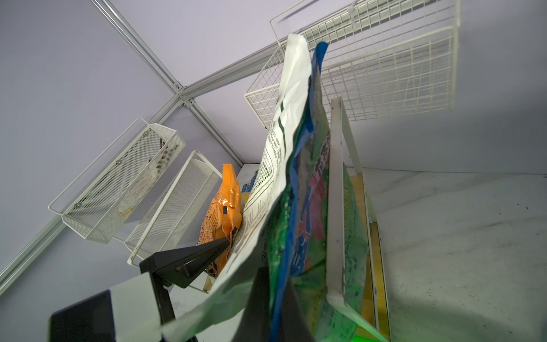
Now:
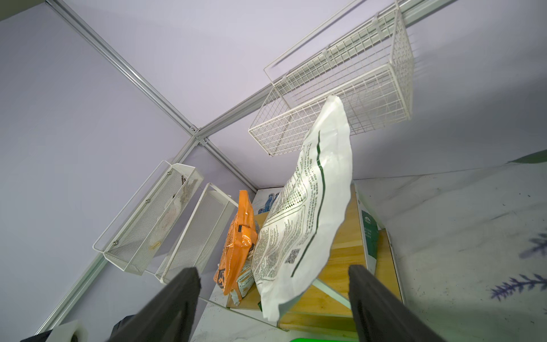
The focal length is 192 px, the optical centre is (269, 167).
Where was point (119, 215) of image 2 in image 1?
[82, 175]
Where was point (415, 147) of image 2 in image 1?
[422, 142]
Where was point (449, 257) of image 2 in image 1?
[437, 259]
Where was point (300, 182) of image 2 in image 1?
moved
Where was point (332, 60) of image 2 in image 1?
[357, 22]
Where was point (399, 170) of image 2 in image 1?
[398, 163]
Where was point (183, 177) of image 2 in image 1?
[162, 140]
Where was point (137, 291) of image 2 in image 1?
[103, 257]
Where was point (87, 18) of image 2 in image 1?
out of view
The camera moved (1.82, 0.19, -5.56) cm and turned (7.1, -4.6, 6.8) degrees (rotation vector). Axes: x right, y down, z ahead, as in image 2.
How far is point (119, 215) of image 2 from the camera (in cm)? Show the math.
Match in image 1: (82, 175)
Lens distortion: small
Without the rotation = (82, 175) rotated by (-7.1, 4.6, -6.8) degrees = (110, 218)
Parallax in x = 110 - 119 = -9 px, too small to triangulate
Estimated depth ≈ 63.1 cm
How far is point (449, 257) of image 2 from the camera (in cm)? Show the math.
Match in image 1: (437, 259)
Lens distortion: small, but non-square pixels can throw off triangulation
Estimated depth ≈ 38.0 cm
